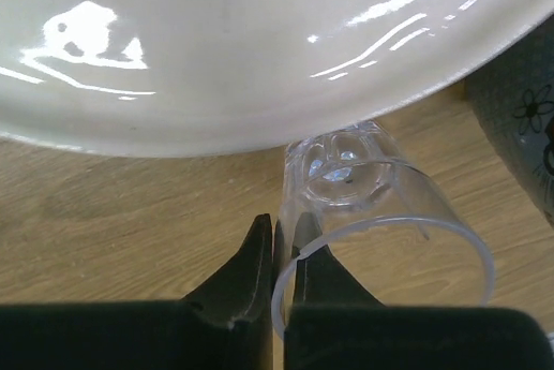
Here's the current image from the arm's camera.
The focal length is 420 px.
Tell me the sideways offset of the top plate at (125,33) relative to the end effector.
1.2 in to the left
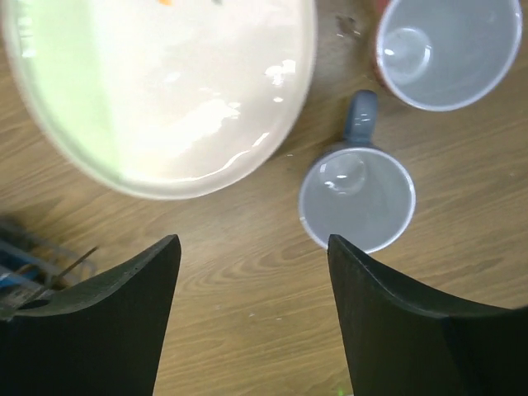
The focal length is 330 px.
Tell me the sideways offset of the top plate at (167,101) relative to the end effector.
2.4 in to the left
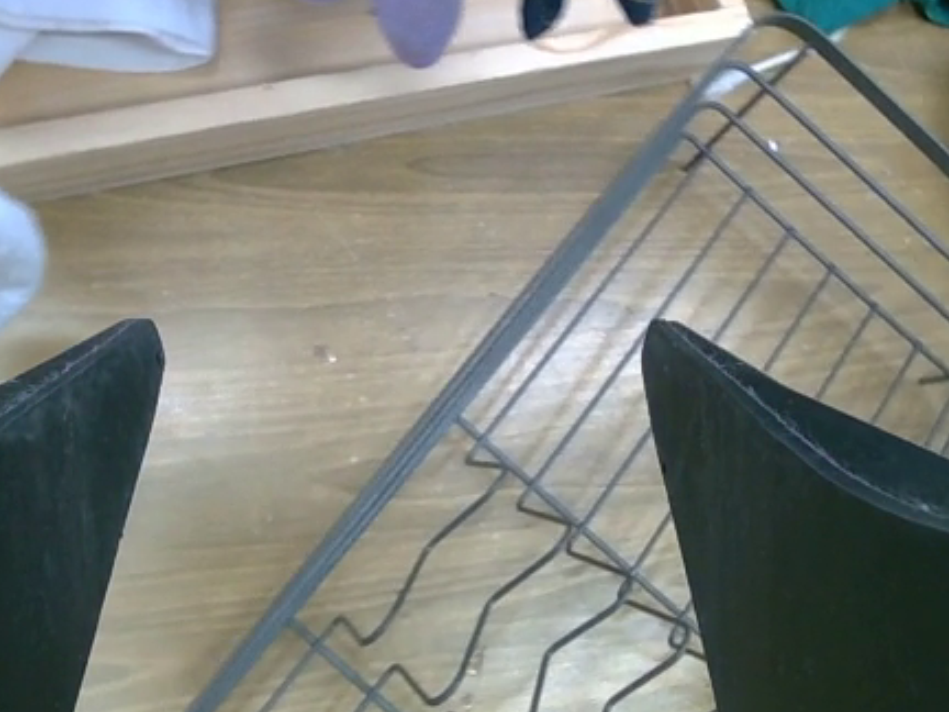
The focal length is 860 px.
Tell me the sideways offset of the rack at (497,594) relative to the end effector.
1.3 in to the right
